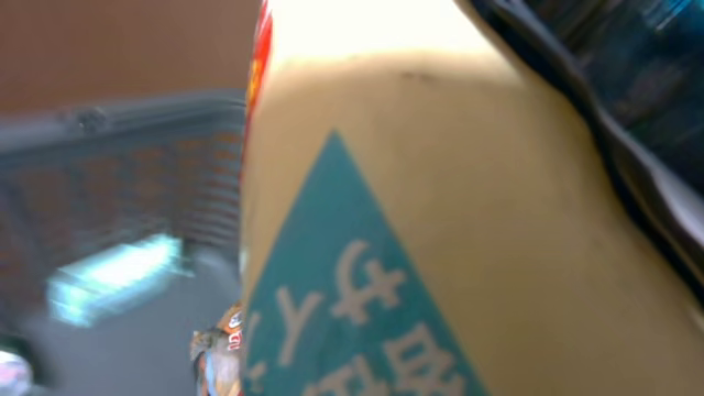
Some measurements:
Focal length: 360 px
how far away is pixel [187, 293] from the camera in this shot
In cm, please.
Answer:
About 45.2cm.
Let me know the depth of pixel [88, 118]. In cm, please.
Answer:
It's 27.4cm away.
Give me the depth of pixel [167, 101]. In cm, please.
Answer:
I'd say 30.6cm.
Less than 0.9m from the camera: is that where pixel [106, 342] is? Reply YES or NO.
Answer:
YES
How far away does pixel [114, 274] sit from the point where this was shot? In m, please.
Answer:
0.413m, roughly.
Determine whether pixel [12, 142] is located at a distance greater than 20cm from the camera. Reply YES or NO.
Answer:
YES
